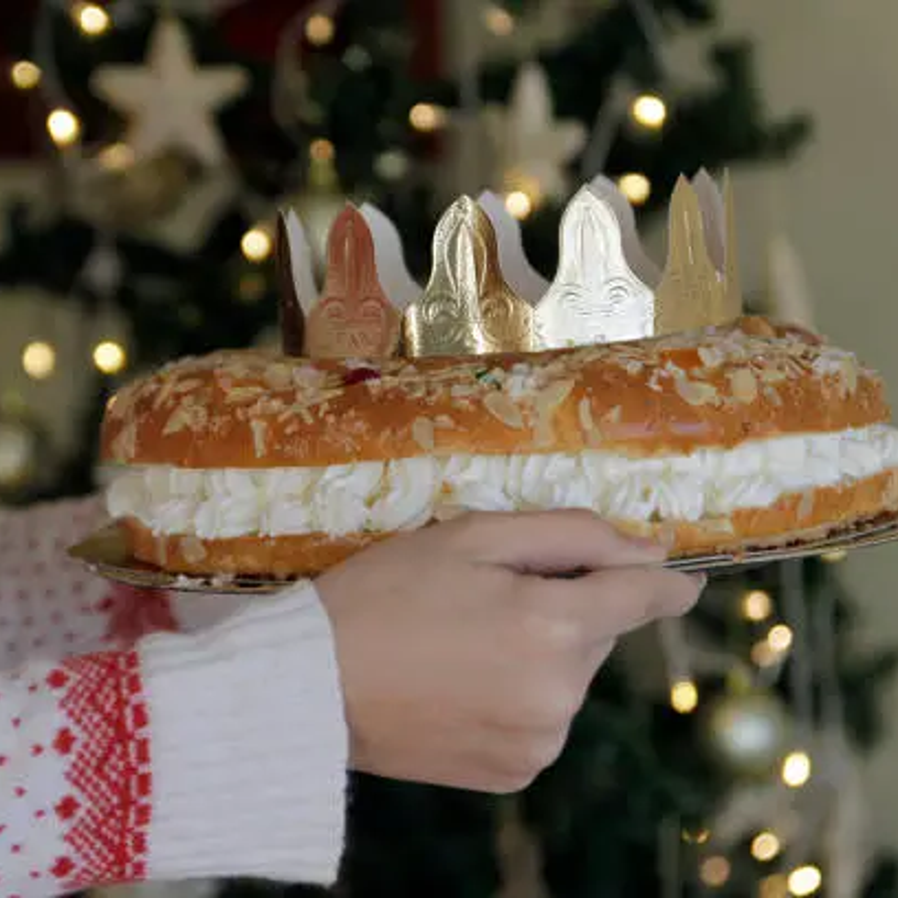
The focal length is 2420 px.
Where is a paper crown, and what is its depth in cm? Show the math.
Position in the image: (507, 282)
Opposite edges: (282, 300), (736, 256)
Apparent size = sqrt((736 - 282)**2 + (300 - 256)**2) = 456 px
Physical size ~ 16.2 cm
Depth = focal length * physical size / apparent size = 2420 * 16.2 / 456 = 86.0 cm
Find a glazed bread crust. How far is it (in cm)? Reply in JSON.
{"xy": [683, 538], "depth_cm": 82.4}
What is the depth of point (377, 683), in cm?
72.8
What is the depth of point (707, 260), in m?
0.864
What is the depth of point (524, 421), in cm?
81.7
